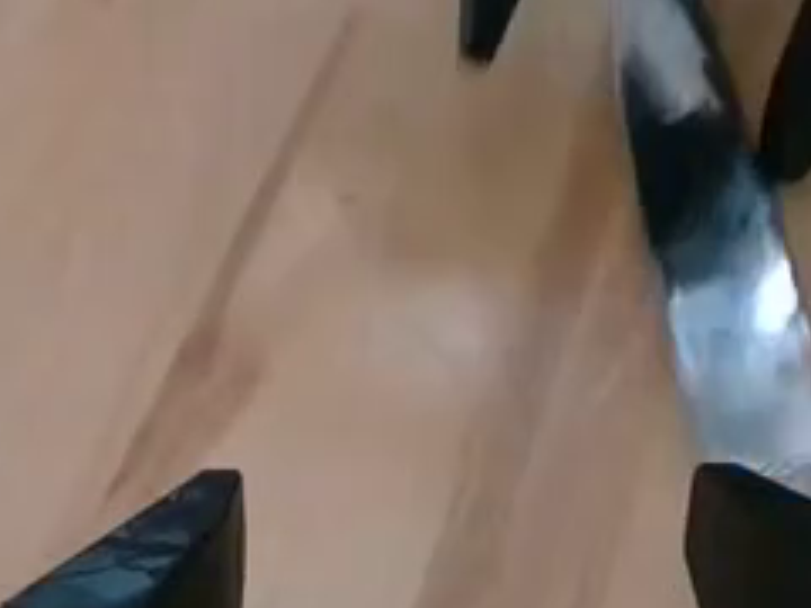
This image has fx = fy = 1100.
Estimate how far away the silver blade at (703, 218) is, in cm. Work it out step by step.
Real size ≈ 1.9 cm
Edge pixels: (648, 234), (772, 200)
Size in the image = √((772 - 648)² + (234 - 200)²) = 129 px
Distance from the camera = focal length · real size / size in the image = 1100 · 1.9 / 129 = 16.2 cm
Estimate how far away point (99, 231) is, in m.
0.182
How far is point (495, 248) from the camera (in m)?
0.171
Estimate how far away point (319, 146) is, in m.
0.187
